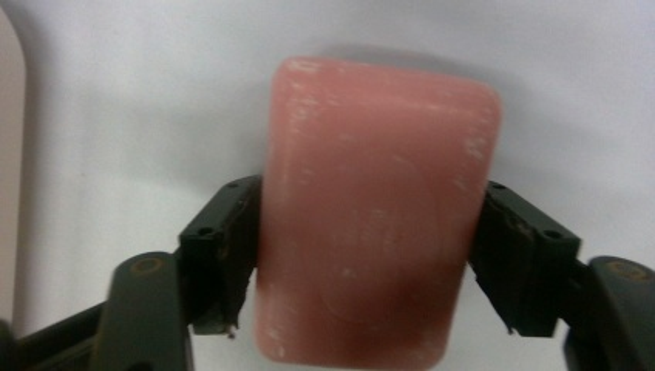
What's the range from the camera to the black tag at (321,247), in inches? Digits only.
Black tag not found

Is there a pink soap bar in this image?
Yes

